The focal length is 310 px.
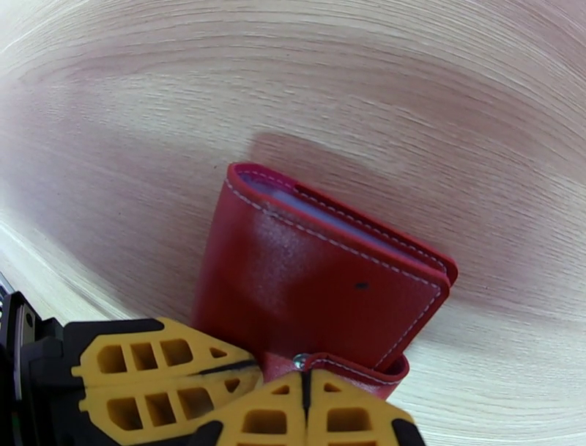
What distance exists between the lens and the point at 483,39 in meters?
0.06

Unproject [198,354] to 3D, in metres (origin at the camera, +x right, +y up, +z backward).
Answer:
(-0.036, -0.042, -0.094)

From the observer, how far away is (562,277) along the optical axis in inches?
3.10

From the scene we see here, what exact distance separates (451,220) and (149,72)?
4.68 inches

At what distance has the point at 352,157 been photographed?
0.288 ft

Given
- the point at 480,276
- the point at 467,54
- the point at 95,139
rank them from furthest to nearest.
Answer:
the point at 95,139
the point at 480,276
the point at 467,54

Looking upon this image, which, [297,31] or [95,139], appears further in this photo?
[95,139]

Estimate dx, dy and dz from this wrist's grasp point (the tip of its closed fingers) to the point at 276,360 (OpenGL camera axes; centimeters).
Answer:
(-1.2, 0.4, -1.1)

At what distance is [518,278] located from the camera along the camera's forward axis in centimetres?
8.5

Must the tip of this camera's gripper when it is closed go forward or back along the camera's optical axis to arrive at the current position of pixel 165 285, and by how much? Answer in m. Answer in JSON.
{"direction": "forward", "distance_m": 0.037}

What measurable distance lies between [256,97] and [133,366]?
0.09m

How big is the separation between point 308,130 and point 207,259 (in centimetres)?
5.2

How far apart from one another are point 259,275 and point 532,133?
9.4 centimetres

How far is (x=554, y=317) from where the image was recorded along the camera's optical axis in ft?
0.28

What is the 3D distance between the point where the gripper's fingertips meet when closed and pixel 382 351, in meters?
0.03

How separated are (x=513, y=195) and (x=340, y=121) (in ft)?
0.19

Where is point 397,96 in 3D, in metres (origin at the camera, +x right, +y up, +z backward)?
(0.026, 0.038, -0.078)

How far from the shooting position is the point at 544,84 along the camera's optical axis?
62 millimetres

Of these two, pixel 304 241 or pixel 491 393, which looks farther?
pixel 491 393

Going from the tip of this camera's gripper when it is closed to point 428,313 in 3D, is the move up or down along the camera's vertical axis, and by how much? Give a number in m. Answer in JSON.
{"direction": "up", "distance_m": 0.026}

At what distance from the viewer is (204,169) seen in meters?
0.10

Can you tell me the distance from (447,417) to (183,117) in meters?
0.17

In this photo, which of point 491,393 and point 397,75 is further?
point 491,393

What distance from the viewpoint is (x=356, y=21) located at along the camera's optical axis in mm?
73

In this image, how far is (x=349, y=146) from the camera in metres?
0.09

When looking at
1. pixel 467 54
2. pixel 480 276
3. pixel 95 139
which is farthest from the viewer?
pixel 95 139

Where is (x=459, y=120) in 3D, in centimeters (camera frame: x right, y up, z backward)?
(4.4, 3.1, -7.5)
